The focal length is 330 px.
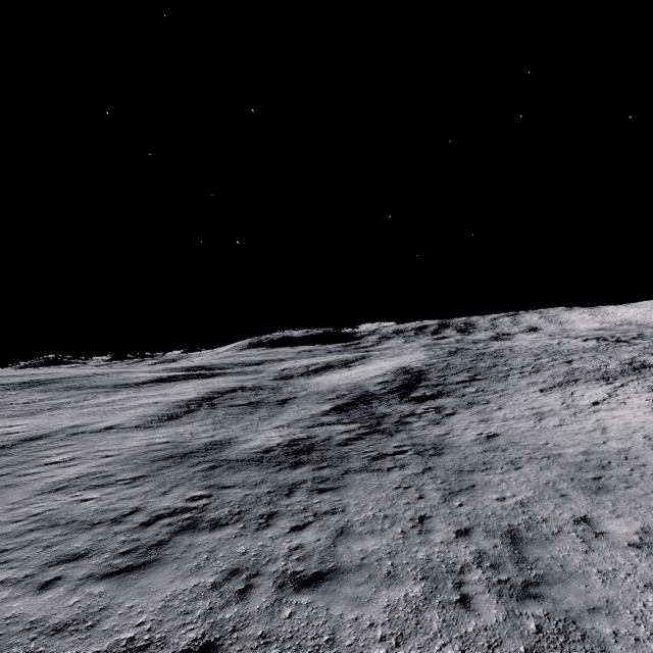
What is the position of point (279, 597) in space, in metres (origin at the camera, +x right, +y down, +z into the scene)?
(-0.90, 5.11, 6.16)

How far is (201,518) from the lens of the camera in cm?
904

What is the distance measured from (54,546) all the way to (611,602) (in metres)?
11.9

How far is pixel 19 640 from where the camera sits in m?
5.37

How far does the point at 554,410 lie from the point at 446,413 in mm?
6039

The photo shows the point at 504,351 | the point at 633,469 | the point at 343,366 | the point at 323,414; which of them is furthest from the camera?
the point at 343,366

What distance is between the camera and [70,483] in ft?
39.1

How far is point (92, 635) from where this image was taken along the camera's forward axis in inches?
214

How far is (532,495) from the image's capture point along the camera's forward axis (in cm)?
986

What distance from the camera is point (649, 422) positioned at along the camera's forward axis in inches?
616

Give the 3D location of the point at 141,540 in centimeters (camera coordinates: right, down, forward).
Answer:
(-460, 530, 810)

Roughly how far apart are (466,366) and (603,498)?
25809mm

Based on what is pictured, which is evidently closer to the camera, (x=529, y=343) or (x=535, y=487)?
(x=535, y=487)

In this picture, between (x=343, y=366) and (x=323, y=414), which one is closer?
(x=323, y=414)

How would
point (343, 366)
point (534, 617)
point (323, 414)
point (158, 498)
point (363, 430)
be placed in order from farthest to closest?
1. point (343, 366)
2. point (323, 414)
3. point (363, 430)
4. point (158, 498)
5. point (534, 617)

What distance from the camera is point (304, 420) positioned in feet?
68.1

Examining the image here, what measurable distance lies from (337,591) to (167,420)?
742 inches

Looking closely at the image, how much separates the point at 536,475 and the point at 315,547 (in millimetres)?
8185

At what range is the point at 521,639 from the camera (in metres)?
5.18

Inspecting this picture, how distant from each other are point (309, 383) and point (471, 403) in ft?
62.2

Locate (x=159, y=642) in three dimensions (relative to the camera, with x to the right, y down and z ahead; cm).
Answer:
(-269, 510, 527)

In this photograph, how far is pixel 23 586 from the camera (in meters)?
6.64

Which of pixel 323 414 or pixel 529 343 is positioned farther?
pixel 529 343
